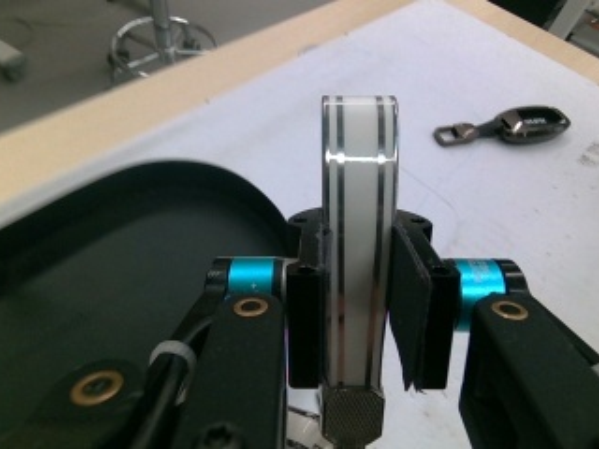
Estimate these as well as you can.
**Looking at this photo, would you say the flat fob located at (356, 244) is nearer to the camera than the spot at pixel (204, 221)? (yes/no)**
Yes

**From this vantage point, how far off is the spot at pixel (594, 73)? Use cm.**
52.4

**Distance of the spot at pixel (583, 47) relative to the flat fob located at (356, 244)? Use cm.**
225.6

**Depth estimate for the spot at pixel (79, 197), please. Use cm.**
26.2

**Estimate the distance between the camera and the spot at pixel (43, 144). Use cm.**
33.8

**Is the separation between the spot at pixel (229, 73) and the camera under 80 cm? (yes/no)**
Yes

